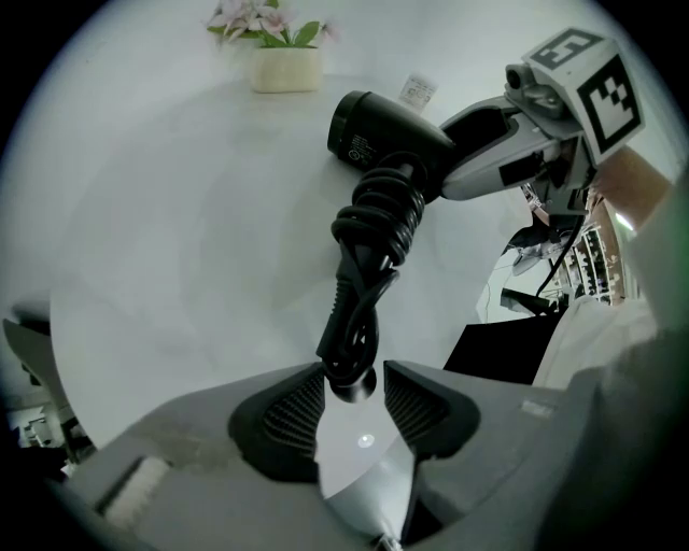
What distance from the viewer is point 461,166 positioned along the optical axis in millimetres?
95

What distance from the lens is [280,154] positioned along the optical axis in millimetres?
152

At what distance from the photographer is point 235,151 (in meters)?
0.14

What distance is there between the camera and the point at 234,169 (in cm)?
13.8

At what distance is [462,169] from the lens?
9.4 centimetres

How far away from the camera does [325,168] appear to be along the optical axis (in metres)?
0.16

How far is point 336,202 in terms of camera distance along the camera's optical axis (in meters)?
0.15

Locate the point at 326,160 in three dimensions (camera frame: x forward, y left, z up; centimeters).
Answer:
(16.4, 2.2, 13.4)

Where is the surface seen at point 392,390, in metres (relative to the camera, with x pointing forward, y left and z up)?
(0.098, -0.033, -0.080)

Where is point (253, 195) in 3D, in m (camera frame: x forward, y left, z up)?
(0.138, 0.091, 0.080)

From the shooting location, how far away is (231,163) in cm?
13.8

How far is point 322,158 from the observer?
0.536 feet
